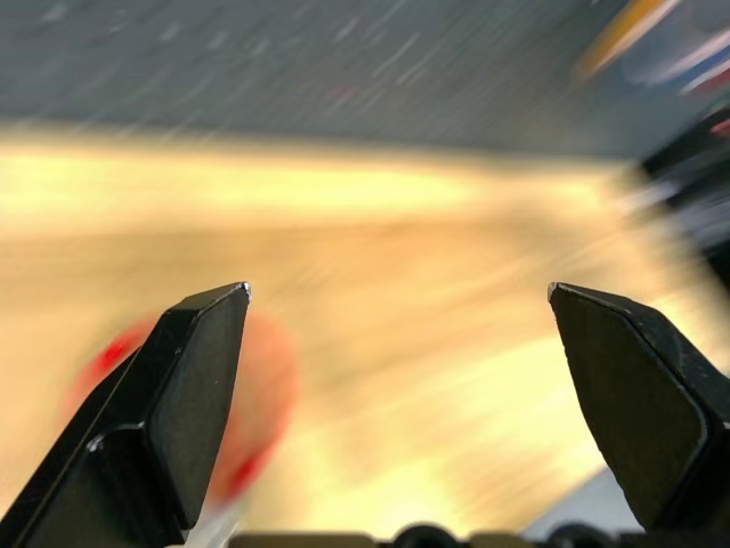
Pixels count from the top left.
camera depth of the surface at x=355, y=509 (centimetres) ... 20.8
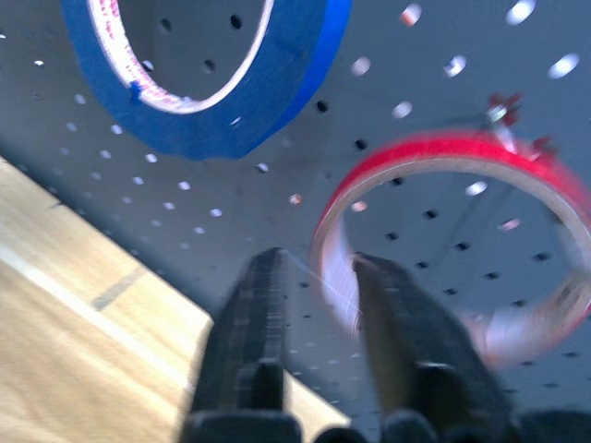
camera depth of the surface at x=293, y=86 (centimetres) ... 11.6
